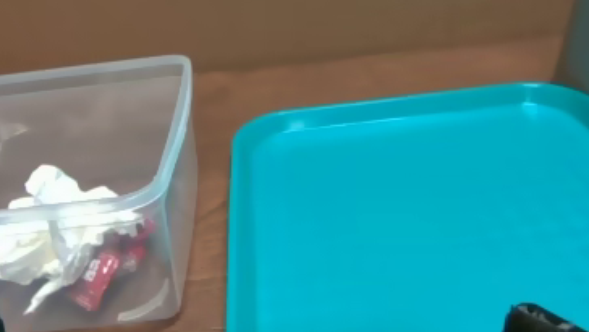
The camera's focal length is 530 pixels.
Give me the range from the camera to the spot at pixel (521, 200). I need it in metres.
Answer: 0.374 m.
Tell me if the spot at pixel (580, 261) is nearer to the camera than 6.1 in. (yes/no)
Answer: No.
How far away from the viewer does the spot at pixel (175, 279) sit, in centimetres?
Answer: 29.8 cm.
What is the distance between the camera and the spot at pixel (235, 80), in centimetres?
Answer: 59.0 cm.
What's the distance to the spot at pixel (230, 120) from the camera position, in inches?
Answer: 20.2 in.
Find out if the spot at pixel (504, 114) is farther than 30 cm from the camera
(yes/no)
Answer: Yes.
